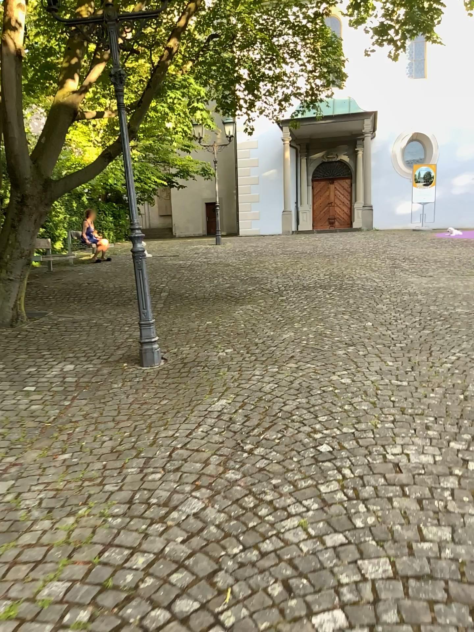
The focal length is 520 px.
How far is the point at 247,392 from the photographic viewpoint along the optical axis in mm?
3600

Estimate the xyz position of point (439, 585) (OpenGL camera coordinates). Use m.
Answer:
(0.64, -0.87, -1.65)

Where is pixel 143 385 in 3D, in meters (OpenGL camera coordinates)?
(-0.73, -0.60, -4.12)

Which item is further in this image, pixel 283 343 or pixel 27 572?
pixel 283 343

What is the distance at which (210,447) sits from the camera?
2818mm

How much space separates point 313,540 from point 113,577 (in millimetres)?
725

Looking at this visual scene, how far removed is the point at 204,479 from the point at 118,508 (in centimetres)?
41

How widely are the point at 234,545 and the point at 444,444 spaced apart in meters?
1.23

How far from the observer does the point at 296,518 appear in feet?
6.80

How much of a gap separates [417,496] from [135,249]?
10.3ft

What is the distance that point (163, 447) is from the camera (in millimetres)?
2898

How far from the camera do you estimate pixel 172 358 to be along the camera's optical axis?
4.70 m

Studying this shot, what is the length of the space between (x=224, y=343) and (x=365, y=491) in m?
2.80

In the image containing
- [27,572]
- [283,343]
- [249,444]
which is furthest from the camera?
[283,343]

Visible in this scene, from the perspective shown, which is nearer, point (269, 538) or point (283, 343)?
point (269, 538)

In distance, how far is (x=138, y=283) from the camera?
4.39m

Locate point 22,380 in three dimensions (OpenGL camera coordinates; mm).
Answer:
(-1836, -611, -4508)

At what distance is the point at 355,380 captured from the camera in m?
3.61

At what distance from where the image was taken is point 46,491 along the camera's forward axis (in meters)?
2.53

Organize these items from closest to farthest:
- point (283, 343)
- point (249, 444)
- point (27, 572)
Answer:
point (27, 572) → point (249, 444) → point (283, 343)

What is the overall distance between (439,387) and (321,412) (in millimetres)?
831

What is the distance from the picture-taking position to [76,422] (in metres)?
3.47
